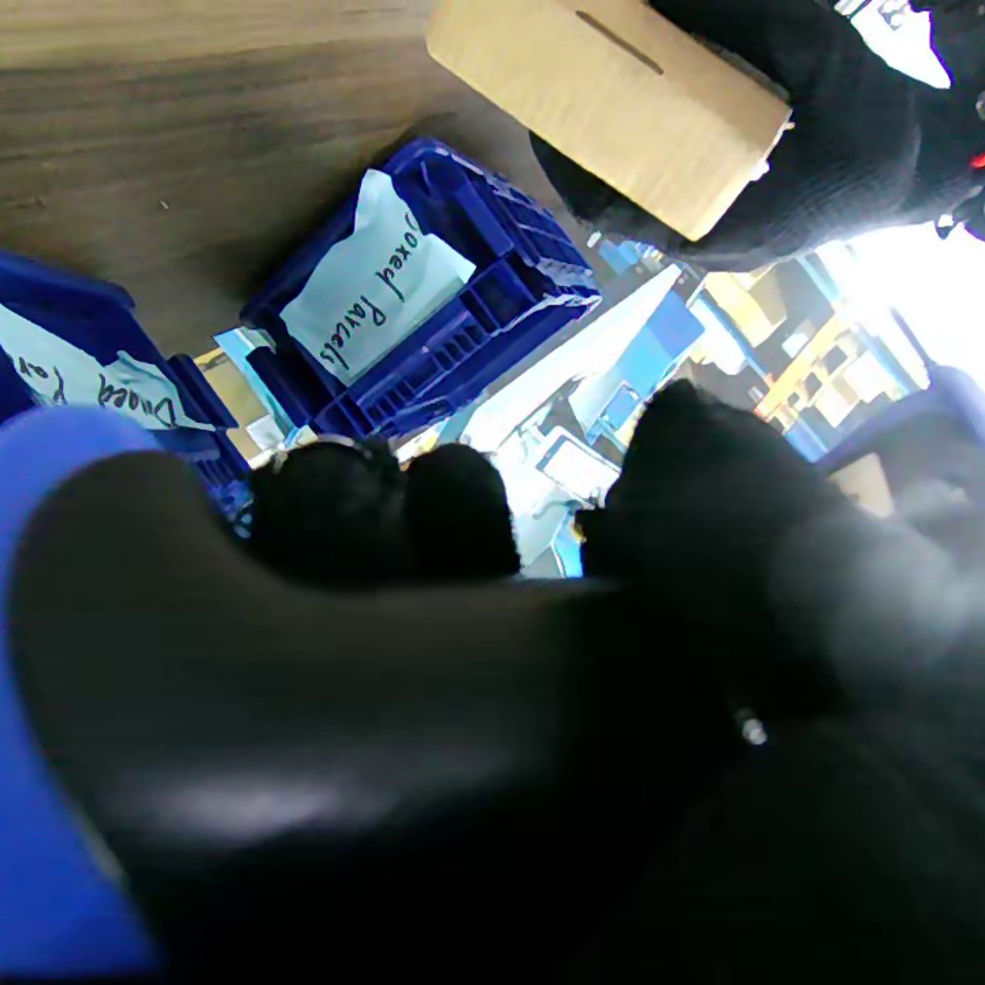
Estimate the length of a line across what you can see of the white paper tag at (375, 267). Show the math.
Real span ≈ 12.5 cm
Edge pixels: (297, 342), (419, 226)
Span in pixels = √((419 - 297)² + (342 - 226)²) = 168 px
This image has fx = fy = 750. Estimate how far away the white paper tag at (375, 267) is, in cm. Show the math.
Depth = focal length · real span / span in pixels = 750 · 12.5 / 168 = 55.8 cm
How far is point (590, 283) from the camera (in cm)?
66.4
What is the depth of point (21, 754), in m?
0.066
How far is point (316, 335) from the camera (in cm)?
54.8
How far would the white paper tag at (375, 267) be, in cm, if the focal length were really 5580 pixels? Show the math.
Depth = focal length · real span / span in pixels = 5580 · 12.5 / 168 = 415.2 cm
